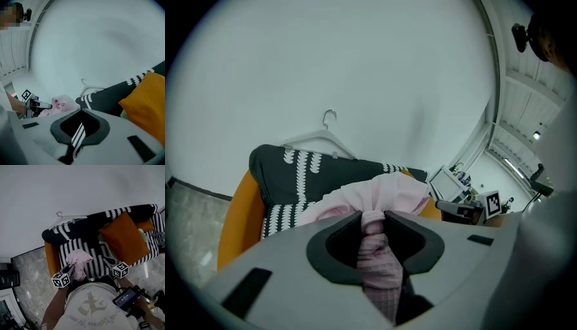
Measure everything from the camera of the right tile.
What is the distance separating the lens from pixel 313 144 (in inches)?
16.81

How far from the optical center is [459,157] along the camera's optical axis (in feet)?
5.198

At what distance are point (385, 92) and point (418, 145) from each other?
0.531m

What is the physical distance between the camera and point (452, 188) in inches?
47.04

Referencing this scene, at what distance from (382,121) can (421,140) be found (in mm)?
417

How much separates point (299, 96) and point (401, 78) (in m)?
0.471

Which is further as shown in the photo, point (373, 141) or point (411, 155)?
point (411, 155)

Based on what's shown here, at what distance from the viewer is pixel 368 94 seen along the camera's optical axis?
0.392 meters

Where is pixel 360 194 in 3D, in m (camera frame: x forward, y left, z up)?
(0.123, 0.015, -0.038)

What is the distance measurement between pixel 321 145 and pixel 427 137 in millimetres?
807

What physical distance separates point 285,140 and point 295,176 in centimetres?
17.9

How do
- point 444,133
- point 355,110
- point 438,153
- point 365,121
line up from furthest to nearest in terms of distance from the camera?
point 438,153 > point 444,133 > point 365,121 > point 355,110

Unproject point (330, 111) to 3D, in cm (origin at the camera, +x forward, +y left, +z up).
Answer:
(38.0, 18.2, 23.4)

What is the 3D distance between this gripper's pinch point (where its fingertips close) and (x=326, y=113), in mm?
438

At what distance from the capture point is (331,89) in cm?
32.2

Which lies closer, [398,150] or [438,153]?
[398,150]

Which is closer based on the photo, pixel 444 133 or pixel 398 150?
pixel 398 150

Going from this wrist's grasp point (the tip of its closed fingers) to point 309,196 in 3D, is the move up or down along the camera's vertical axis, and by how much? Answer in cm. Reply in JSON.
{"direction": "down", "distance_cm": 13.1}

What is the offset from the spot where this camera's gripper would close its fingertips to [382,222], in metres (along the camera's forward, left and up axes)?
(-0.007, -0.005, -0.013)

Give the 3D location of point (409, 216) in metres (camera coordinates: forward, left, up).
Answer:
(0.090, -0.038, -0.054)

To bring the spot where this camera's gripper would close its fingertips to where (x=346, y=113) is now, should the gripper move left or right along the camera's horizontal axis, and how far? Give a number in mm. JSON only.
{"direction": "left", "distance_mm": 128}

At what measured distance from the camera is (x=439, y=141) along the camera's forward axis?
2.907 feet

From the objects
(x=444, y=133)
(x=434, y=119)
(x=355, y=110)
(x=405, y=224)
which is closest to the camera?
(x=405, y=224)

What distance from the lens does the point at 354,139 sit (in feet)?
1.674

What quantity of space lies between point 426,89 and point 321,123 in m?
0.630

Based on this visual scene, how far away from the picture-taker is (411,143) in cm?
73.0

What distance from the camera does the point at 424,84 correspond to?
1.447 feet
